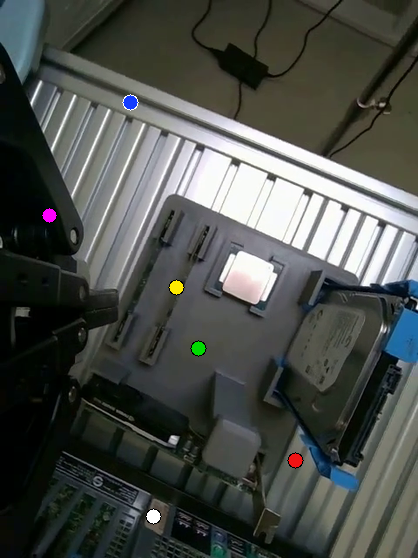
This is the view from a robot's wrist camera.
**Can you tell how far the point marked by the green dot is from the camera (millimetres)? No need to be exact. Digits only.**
338

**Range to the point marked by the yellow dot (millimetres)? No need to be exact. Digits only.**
340

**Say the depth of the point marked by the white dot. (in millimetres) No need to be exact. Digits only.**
300

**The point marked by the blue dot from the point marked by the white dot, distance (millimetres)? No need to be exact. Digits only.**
400

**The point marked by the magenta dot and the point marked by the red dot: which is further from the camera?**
point marked by the red dot

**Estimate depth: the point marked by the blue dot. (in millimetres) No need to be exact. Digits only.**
356

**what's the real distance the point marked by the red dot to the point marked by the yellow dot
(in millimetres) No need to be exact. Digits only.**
209

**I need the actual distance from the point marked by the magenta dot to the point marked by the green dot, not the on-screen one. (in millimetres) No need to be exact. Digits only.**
263

